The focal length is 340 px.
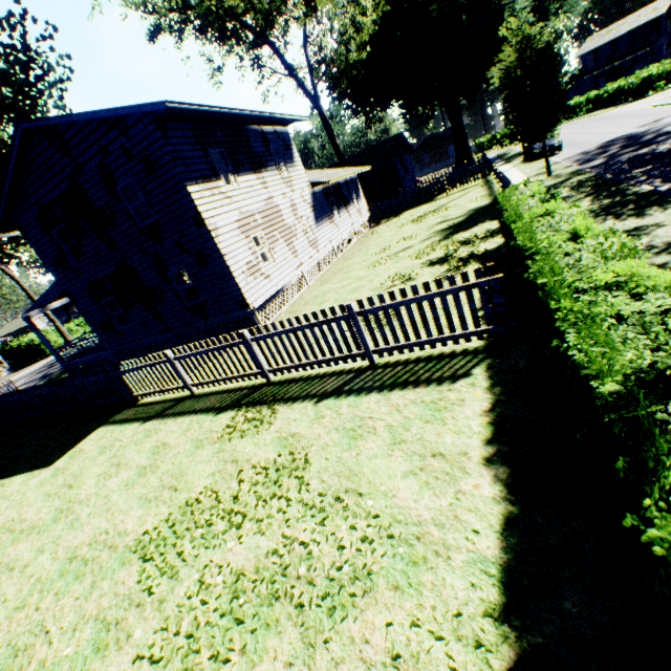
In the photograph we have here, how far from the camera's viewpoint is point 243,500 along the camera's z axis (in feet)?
18.4

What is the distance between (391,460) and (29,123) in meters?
16.6

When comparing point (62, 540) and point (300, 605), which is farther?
point (62, 540)

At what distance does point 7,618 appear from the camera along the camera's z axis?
5336 mm

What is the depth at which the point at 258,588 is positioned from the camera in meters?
4.14

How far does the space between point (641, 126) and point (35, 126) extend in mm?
32844

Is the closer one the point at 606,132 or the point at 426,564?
the point at 426,564

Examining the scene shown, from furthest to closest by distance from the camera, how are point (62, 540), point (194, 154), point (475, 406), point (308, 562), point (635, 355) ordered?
point (194, 154) > point (62, 540) > point (475, 406) > point (308, 562) > point (635, 355)

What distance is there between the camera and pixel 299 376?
29.2ft

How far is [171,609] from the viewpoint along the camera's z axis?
435 cm

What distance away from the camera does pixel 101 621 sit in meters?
4.61

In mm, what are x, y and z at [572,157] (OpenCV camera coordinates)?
(15262, -11421, 21562)

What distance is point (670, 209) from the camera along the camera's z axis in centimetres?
888

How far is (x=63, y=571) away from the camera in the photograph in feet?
19.0

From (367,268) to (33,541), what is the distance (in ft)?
47.8

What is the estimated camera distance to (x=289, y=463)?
5.92 m

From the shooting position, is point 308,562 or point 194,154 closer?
point 308,562

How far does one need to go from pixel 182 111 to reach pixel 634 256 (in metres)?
13.1

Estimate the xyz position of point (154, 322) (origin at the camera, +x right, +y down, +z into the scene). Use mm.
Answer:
(-8524, -618, 15812)

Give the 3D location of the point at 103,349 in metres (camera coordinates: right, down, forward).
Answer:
(-13.80, 0.84, 19.94)

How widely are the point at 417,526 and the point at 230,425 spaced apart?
5.29 meters

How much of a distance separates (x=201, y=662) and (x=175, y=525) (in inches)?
96.9

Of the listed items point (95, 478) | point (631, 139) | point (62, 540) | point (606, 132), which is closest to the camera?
point (62, 540)
